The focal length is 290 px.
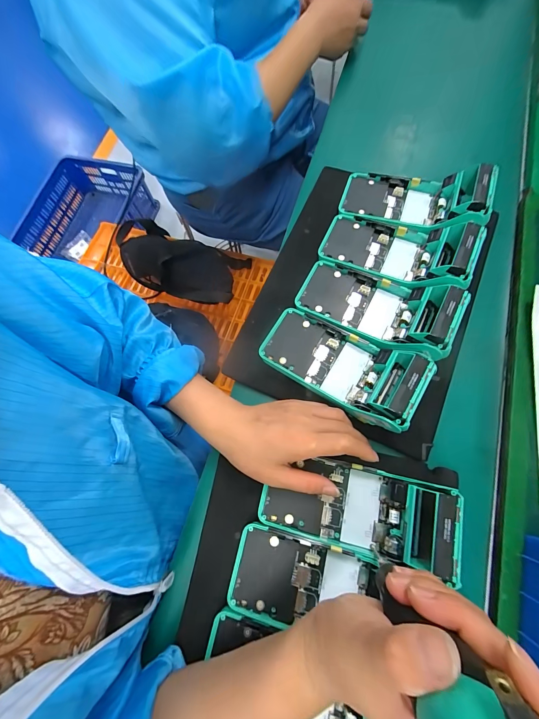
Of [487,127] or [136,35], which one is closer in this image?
[136,35]

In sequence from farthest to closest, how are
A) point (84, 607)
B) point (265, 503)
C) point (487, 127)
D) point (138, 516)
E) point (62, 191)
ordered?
point (62, 191) → point (487, 127) → point (265, 503) → point (138, 516) → point (84, 607)

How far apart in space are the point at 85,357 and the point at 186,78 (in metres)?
0.394

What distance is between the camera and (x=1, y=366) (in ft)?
0.526

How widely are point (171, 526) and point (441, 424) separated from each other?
31.7 cm

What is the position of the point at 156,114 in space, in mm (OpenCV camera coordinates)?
(-160, -345, 412)

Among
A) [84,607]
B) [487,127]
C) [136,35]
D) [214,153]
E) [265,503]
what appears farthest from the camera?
[487,127]

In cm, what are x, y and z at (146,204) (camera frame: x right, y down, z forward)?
(-56.6, -71.4, 134.6)

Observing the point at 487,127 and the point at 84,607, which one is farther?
the point at 487,127

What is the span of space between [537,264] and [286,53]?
0.522m

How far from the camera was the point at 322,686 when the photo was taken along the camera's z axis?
6.69 inches

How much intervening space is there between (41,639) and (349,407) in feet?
0.891

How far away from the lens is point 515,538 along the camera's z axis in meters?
0.285

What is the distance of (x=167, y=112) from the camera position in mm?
411

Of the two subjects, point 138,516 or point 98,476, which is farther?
point 138,516

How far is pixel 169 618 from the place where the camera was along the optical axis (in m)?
0.298

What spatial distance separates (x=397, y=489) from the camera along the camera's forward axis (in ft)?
0.881

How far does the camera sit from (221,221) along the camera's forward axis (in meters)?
0.649

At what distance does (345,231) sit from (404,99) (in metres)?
0.935

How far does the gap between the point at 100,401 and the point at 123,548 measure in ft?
0.354

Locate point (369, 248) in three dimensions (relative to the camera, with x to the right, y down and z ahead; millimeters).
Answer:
(129, -143, 379)

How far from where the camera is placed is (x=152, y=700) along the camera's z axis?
0.212m

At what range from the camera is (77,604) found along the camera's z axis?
181 millimetres
